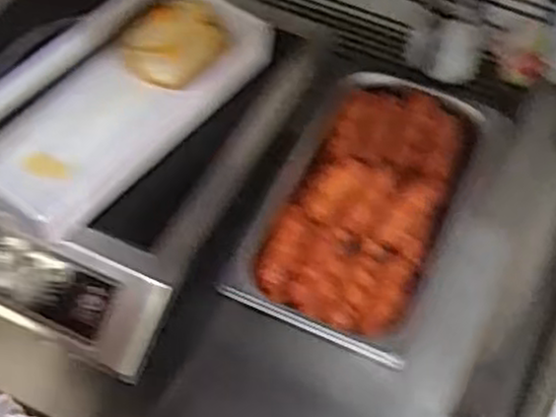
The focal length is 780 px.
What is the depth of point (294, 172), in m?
0.733
